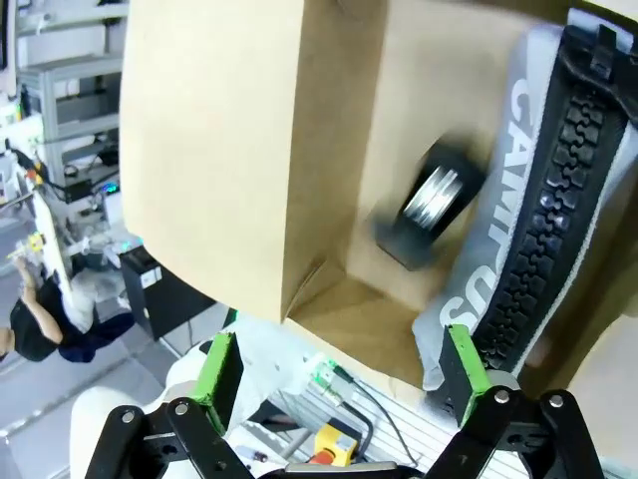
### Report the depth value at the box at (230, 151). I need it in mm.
about 210mm

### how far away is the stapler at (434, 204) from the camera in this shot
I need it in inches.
about 8.2in

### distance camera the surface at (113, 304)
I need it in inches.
about 90.2in

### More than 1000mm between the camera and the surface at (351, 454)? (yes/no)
no

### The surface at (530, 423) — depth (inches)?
about 3.2in

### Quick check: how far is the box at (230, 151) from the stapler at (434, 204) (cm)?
about 12.5cm

